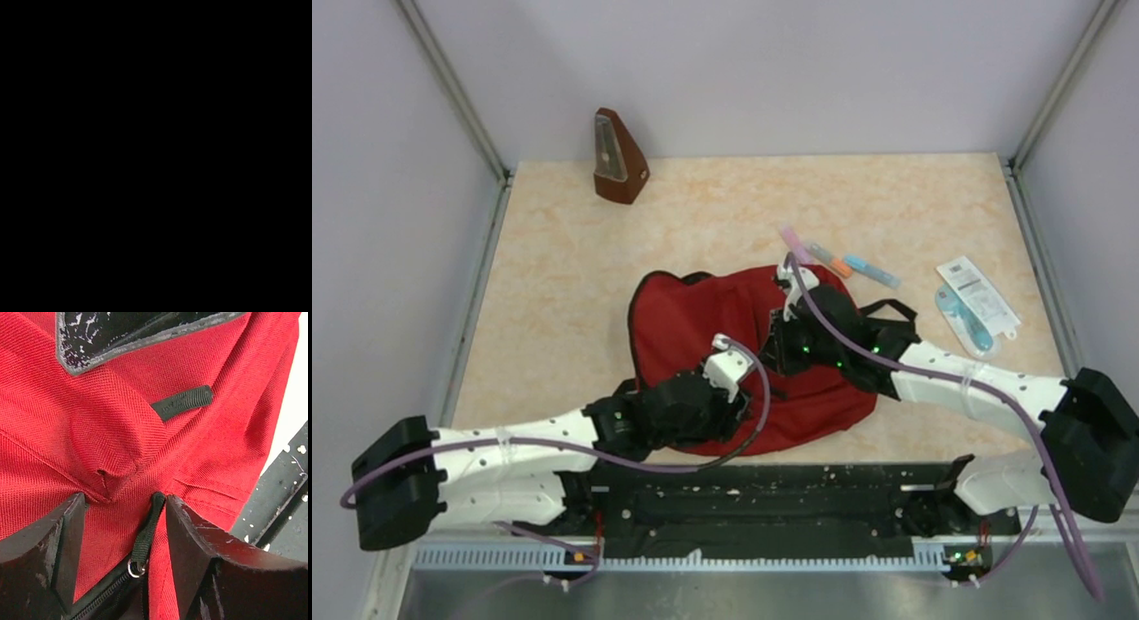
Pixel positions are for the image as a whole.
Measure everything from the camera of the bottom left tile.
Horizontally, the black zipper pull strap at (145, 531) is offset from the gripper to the right.
